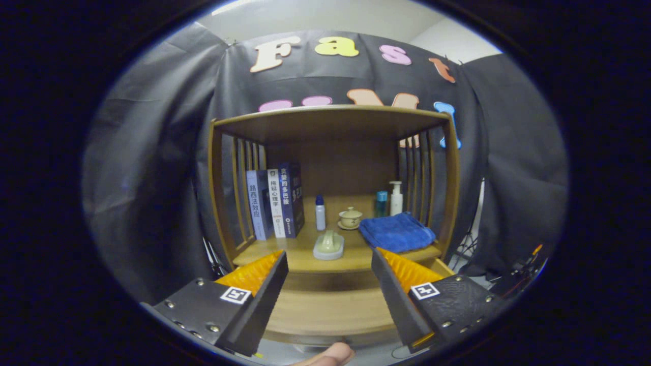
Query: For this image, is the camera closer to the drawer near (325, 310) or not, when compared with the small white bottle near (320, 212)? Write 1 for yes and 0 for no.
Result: 1
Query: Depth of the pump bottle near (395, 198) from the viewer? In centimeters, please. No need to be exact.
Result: 57 centimetres
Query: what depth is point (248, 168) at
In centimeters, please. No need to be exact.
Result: 49 centimetres
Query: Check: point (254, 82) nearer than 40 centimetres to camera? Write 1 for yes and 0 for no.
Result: 0
